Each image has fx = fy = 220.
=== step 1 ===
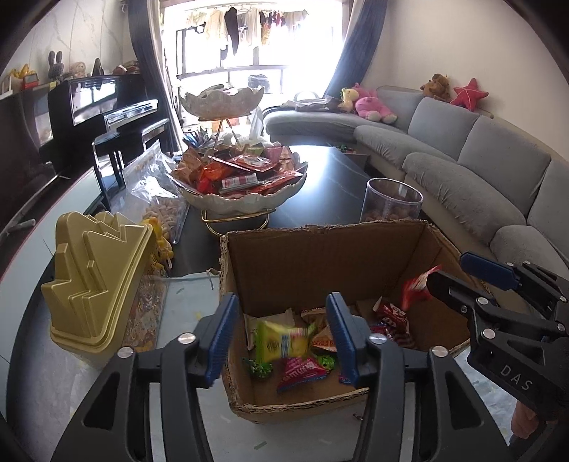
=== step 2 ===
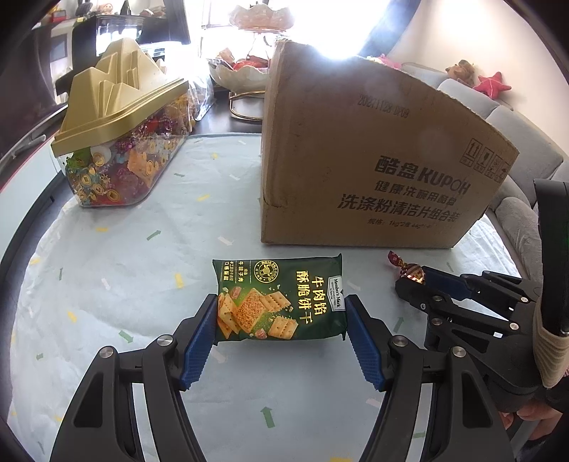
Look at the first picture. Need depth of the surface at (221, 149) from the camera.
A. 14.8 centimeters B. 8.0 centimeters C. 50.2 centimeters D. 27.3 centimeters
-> C
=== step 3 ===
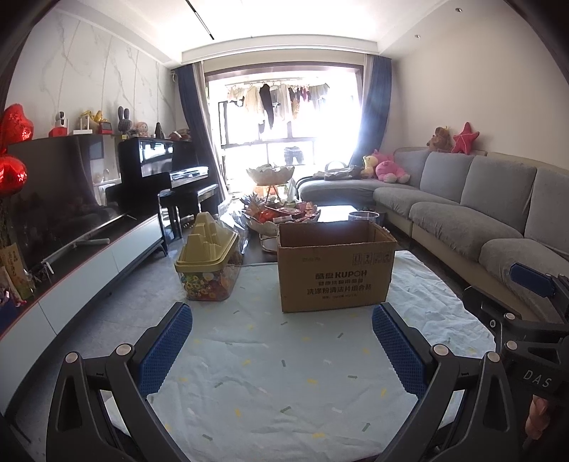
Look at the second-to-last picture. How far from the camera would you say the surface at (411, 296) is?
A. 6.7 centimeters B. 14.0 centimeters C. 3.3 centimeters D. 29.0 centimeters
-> B
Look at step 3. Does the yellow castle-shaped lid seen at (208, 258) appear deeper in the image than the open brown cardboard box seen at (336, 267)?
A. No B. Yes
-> B
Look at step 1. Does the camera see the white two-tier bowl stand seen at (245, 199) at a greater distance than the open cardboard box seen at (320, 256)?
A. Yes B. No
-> A
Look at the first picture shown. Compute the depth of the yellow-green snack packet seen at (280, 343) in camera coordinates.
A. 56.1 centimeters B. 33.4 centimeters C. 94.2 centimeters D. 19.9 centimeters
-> D
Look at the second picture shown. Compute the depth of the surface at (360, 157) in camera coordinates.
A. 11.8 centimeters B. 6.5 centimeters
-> A
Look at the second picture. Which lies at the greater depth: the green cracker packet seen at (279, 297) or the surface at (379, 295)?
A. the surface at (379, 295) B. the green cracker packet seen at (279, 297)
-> A
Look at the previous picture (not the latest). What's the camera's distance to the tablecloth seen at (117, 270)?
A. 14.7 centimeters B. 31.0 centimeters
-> A
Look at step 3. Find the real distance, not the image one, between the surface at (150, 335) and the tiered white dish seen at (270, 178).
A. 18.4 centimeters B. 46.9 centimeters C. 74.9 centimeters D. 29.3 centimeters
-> C
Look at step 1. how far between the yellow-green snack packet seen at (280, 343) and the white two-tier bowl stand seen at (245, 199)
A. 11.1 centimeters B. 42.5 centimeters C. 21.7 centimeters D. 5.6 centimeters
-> C
